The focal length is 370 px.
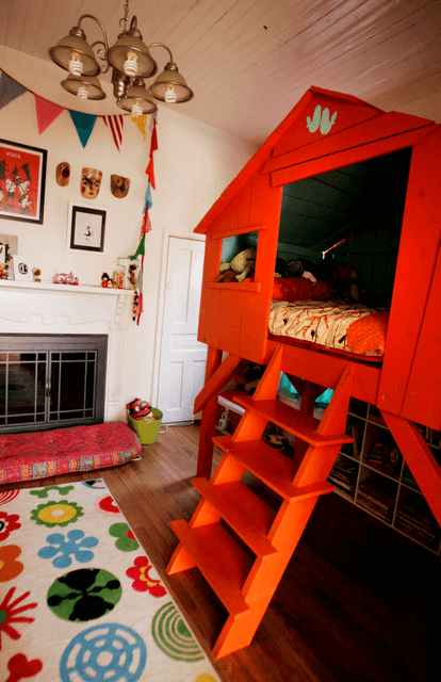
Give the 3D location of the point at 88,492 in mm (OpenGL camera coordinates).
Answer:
(-936, -1080, -2617)

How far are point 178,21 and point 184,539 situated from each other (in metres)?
3.01

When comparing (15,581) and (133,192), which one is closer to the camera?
(15,581)

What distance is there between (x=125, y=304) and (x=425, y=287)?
2778mm

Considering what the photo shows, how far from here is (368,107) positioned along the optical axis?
157 centimetres

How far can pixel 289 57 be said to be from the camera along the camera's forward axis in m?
2.46

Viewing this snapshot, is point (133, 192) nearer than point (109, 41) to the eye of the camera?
No

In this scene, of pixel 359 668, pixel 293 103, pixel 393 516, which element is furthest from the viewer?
pixel 293 103

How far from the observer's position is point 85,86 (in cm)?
193

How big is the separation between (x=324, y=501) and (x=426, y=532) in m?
0.73

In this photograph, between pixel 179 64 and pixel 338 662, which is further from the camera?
pixel 179 64

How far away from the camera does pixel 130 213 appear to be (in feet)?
11.4

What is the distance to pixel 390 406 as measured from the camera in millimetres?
1512

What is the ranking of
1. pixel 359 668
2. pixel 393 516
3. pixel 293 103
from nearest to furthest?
pixel 359 668
pixel 393 516
pixel 293 103

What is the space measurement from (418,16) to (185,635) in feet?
10.8

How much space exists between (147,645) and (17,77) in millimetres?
3747

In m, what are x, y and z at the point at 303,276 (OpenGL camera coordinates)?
(0.60, 0.47, -2.67)

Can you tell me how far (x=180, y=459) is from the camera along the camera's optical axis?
325 centimetres

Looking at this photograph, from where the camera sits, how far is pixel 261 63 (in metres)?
2.57

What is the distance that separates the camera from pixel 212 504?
1824 mm

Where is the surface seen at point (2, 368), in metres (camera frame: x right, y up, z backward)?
(-1.84, -0.23, -3.10)

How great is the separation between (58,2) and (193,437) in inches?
137

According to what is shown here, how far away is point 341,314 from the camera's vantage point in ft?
5.76
